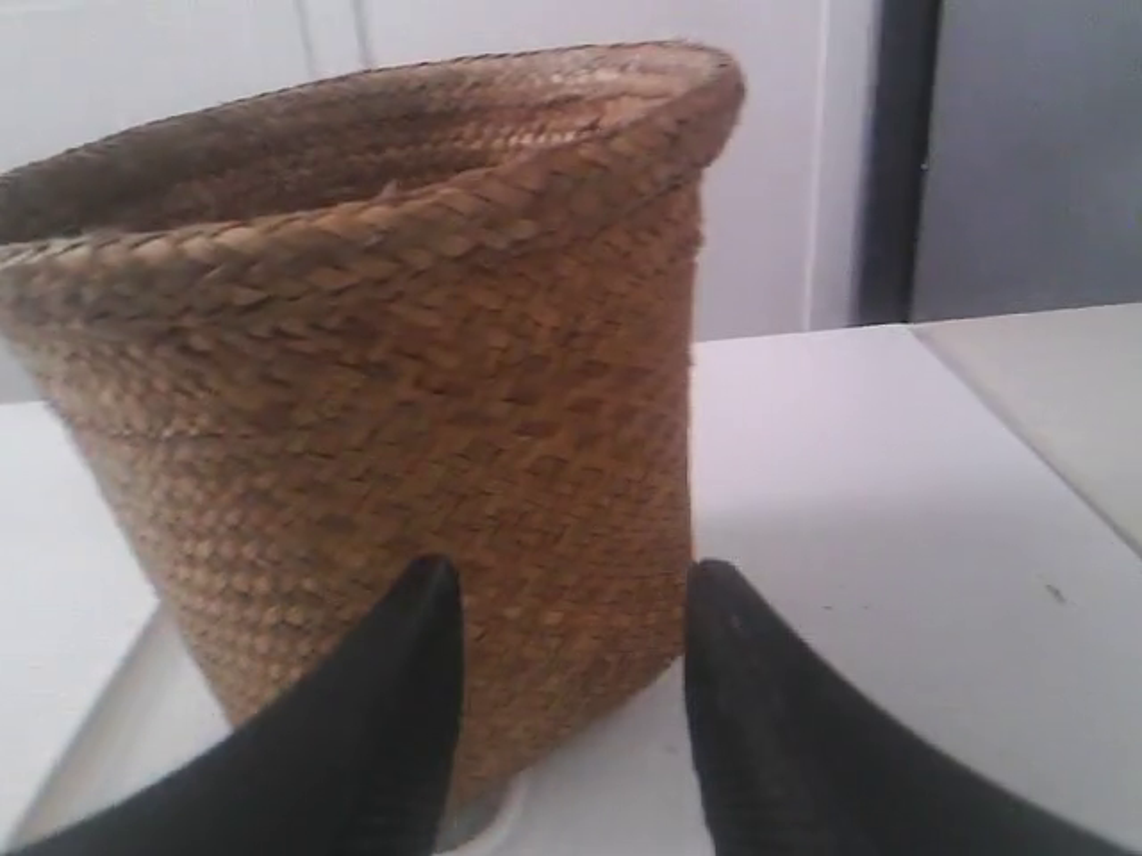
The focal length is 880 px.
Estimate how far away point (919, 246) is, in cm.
97.6
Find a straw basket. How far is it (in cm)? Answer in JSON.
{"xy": [384, 357], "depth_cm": 21.1}
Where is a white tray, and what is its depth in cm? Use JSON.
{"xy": [106, 730], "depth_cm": 39.7}
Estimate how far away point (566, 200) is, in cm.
20.2
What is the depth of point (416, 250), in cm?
18.9
